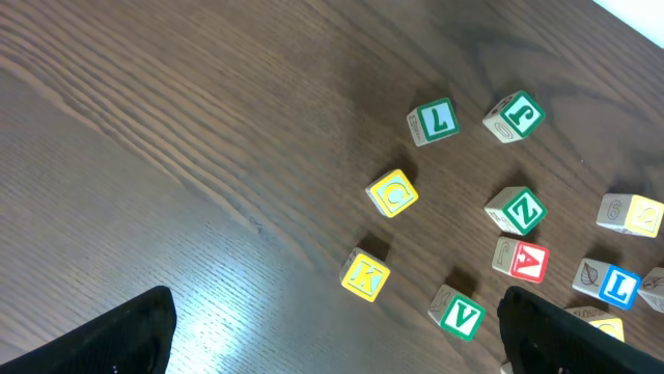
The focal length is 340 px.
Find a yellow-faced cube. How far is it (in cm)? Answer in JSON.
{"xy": [390, 191], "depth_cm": 27.3}
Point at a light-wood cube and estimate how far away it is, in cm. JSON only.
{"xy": [630, 213], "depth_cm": 28.5}
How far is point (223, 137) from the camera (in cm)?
29.6
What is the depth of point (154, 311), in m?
0.084
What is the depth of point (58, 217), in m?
0.286
